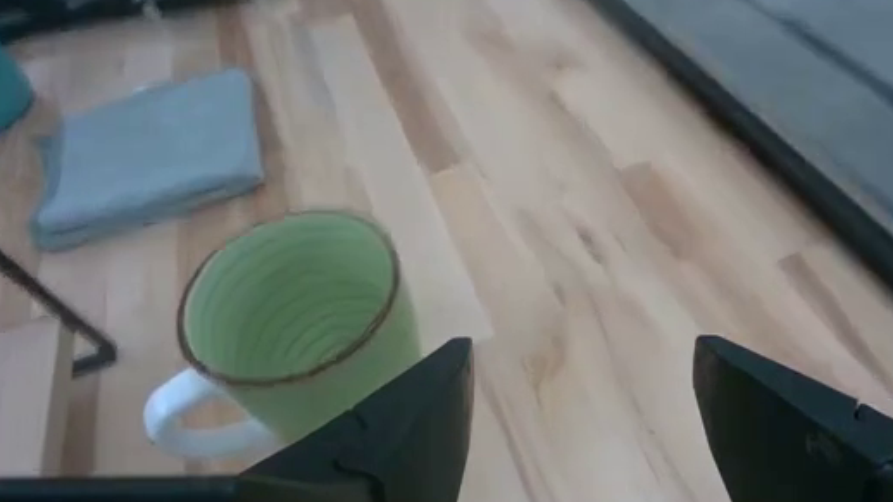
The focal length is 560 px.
lateral offset of the handle at pixel [190, 389] from the gripper fingers? Use a full sentence.
=> The lateral offset of the handle at pixel [190, 389] from the gripper fingertips is 14.7 centimeters left.
wrist cam: the handle at pixel [190, 389] above or below the jaws' center line, how far
Use a full sentence.
=> The vertical component of the handle at pixel [190, 389]'s offset from the gripper axis, in the wrist image, is 7.1 centimeters down.
What is the remaining forward travel for the fingers to reach the green mug at pixel [297, 332]? Use a full sentence.
=> Moving straight along its axis, the tool tip reaches the level of the green mug at pixel [297, 332] after 15.3 centimeters.
Guess how far the handle at pixel [190, 389] is from the lens. Use a full sentence.
=> Seen from the camera, the handle at pixel [190, 389] lies at a depth of 22.3 centimeters.
From where this photo was taken, how far away is the grey cloth at pixel [156, 154]? Use a full sentence.
=> From the viewpoint of this photo, the grey cloth at pixel [156, 154] is 41.5 centimeters away.
Camera view: the green mug at pixel [297, 332] left or right of the gripper? Use a full sentence.
=> To grasp the green mug at pixel [297, 332], the jaws have to slide left.
